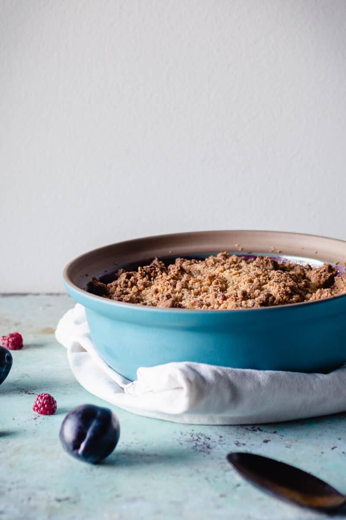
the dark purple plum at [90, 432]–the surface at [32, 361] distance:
220 mm
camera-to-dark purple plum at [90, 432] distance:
636 mm
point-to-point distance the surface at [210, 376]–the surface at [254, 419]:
55 mm
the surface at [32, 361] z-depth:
841 mm
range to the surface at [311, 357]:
710 mm
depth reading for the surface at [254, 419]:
692 mm
